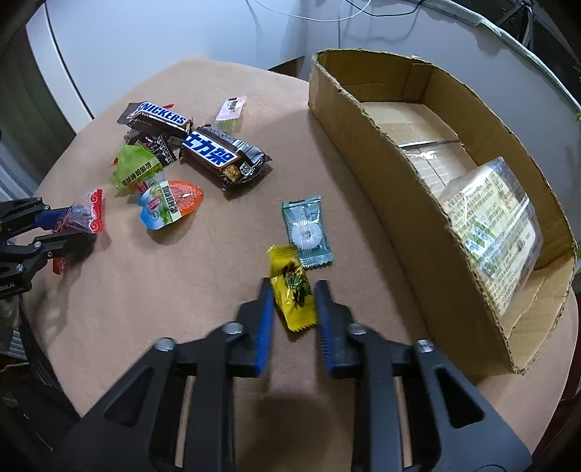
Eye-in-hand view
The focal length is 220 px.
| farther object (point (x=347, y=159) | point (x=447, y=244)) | point (x=347, y=159) |
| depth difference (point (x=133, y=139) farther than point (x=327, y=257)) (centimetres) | 2.6 |
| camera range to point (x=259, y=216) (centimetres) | 14.7 |
